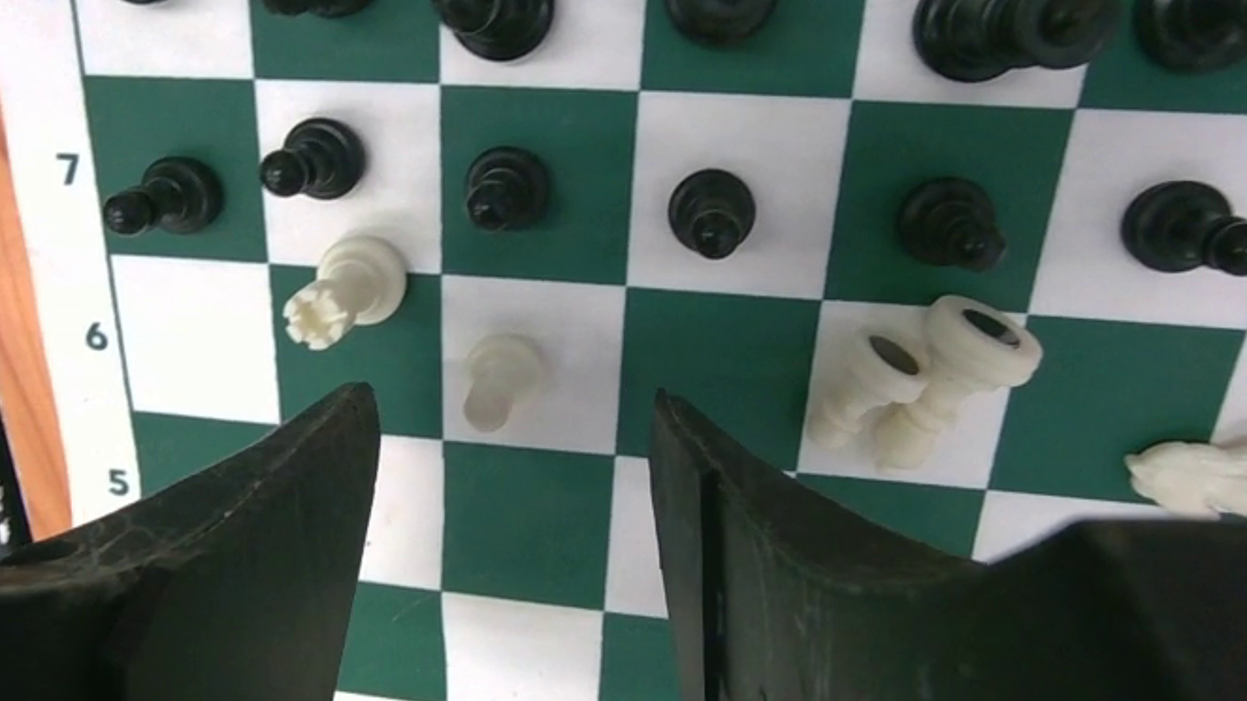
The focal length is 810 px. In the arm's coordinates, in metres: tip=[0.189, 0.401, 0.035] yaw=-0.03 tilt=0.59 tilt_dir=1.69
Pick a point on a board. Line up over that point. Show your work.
Board: at (507, 651)
Where the gripper would land: (514, 394)
Offset right in the picture ~ -0.006 m
Offset up in the picture ~ -0.071 m
Picture right, in the arm's axes = (cos(yaw), sin(yaw)) = (cos(-0.03), sin(-0.03)) = (1.000, -0.030)
Picture up, in the arm's axes = (-sin(yaw), cos(yaw)) = (0.030, 1.000)
Move = offset right * picture right + offset up * picture up = -0.006 * (1.000, -0.030) + (-0.071) * (0.030, 1.000) = (-0.008, -0.071) m
New position = tip + move = (0.189, 0.401) + (-0.008, -0.071) = (0.181, 0.330) m
Length of the move = sqrt((-0.008)**2 + (-0.071)**2) = 0.071 m
Lined up before the move (within 0.02 m)? 0.071 >= 0.02, so no
